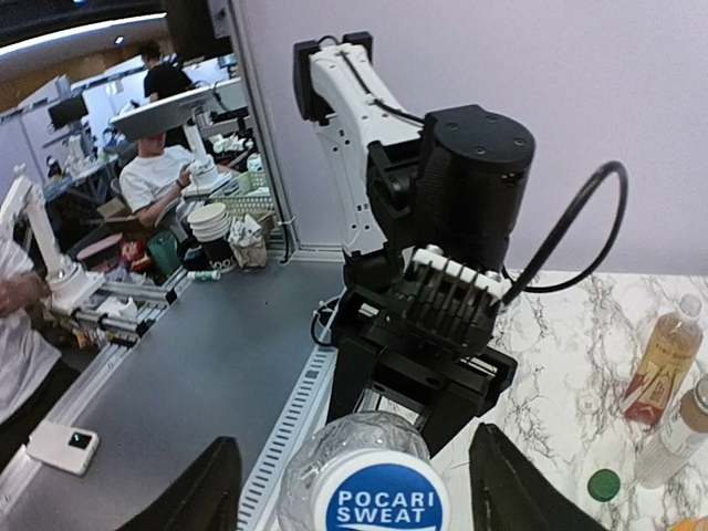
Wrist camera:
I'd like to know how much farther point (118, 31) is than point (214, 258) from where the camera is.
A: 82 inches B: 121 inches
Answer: B
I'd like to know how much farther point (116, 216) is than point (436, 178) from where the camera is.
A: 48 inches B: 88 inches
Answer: B
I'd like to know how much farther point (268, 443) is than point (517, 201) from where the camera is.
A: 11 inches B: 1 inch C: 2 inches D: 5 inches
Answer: A
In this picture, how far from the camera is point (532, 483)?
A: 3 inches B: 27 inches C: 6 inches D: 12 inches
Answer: A
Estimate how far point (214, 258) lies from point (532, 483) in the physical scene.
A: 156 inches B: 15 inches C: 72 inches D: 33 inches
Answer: D
